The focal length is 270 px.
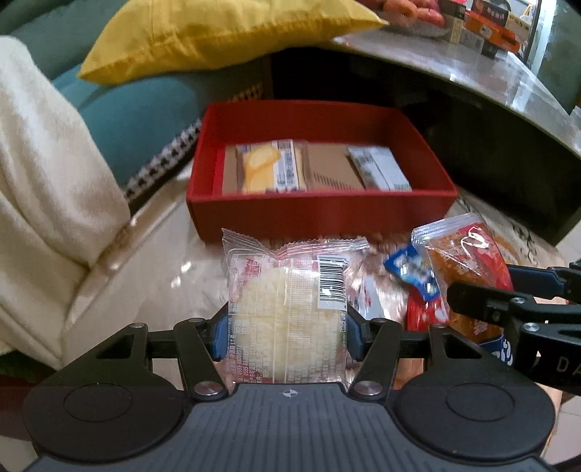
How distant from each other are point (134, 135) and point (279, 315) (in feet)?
0.86

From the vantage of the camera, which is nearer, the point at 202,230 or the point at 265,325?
the point at 265,325

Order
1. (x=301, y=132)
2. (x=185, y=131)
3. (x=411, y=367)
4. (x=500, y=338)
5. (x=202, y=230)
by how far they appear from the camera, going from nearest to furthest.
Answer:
(x=500, y=338)
(x=411, y=367)
(x=202, y=230)
(x=185, y=131)
(x=301, y=132)

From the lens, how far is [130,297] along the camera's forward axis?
25.1 centimetres

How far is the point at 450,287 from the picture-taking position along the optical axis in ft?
0.42

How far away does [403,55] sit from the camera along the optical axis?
0.985 ft

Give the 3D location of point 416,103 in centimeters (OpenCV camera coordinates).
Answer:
(18.7, -20.4, 32.6)

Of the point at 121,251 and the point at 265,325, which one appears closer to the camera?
the point at 265,325

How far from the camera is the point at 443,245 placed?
0.439ft

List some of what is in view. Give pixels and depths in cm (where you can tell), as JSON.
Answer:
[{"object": "pale packet", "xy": [377, 169], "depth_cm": 32.8}, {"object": "yellow-filled packet", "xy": [269, 167], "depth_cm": 31.9}, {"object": "teal sofa seat", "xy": [138, 113], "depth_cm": 24.7}, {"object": "brown card", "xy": [329, 169], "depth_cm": 35.7}, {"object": "open red box", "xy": [319, 215], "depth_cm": 26.1}, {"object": "cream blanket", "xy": [47, 188]}]

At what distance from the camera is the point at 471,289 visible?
0.364ft

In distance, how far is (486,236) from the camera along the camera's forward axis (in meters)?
0.14

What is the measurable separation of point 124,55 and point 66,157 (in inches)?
5.74

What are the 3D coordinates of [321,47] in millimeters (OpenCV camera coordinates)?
(47, -285, 315)

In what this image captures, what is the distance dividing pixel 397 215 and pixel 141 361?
0.27m

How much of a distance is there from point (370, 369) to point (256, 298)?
68mm

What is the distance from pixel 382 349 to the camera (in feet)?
0.25

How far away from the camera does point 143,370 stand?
0.202 ft
